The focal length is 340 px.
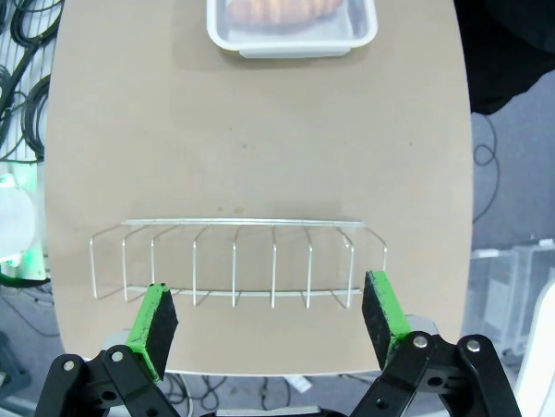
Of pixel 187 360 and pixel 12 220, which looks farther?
pixel 12 220

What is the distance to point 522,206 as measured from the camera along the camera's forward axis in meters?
1.22

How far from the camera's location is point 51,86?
403 mm

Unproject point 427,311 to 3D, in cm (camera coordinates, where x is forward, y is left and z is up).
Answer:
(40.9, -20.1, -13.8)

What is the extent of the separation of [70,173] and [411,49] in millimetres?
499

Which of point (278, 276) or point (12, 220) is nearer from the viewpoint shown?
point (278, 276)

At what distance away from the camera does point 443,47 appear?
395 mm

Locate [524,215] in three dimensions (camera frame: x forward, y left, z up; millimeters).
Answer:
(1221, -1106, -32)

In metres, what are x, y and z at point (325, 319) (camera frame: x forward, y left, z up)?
(0.410, -0.061, -0.141)

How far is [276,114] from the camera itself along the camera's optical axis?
40.4 centimetres

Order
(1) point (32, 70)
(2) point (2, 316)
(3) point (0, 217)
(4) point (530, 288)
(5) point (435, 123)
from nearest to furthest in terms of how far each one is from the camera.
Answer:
(5) point (435, 123)
(3) point (0, 217)
(1) point (32, 70)
(4) point (530, 288)
(2) point (2, 316)

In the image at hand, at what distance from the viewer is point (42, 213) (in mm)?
559

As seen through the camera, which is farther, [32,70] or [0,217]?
[32,70]

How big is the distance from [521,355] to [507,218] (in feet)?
2.30

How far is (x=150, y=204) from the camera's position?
0.41m

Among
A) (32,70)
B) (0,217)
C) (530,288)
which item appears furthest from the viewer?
(530,288)

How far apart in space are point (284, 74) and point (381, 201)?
200 mm

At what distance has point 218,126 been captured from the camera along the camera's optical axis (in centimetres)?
40.6

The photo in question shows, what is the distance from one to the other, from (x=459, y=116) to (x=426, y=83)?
0.06 metres

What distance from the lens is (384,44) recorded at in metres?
0.40

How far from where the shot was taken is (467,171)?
40.1cm

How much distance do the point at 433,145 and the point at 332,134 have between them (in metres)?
0.14

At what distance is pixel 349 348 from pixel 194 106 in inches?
14.60
